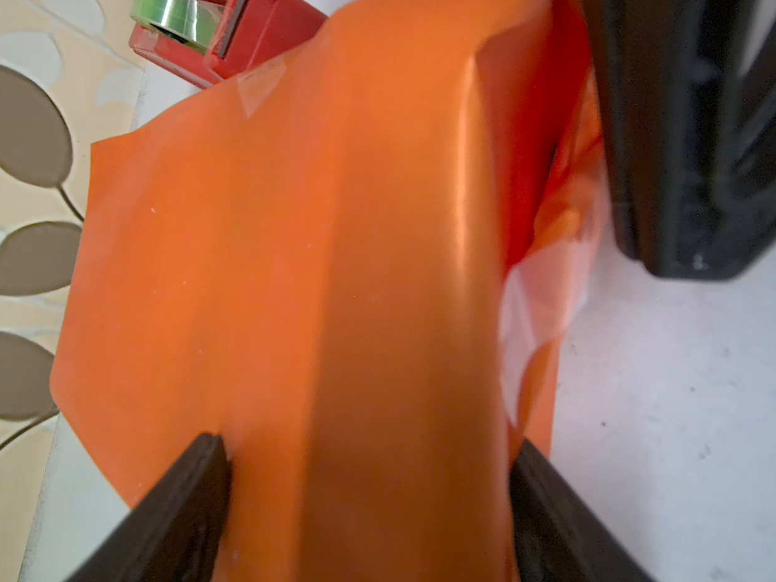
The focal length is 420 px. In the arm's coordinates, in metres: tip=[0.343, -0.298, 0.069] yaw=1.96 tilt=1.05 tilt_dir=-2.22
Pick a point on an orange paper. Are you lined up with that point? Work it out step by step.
Orange paper: pixel (342, 230)
Spot straight below the gripper: (364, 469)
Error right in the image ≈ 0.015 m, after correcting for the viewing angle (in raw pixels, the point is left of the landing spot)
Error up in the image ≈ 0.044 m
Image right, in the arm's axes = (cos(yaw), sin(yaw)) = (cos(1.96), sin(1.96)) = (-0.379, 0.925)
Image up, in the arm's axes = (-sin(yaw), cos(yaw)) = (-0.925, -0.379)
Move = error right * image right + error up * image up = 0.015 * (-0.379, 0.925) + 0.044 * (-0.925, -0.379) = (-0.046, -0.003) m
Goal = tip + move = (0.343, -0.298) + (-0.046, -0.003) = (0.297, -0.301) m
Length of the move = sqrt((-0.046)^2 + (-0.003)^2) = 0.046 m
Lined up (within 0.02 m)? 0.046 >= 0.02, so no
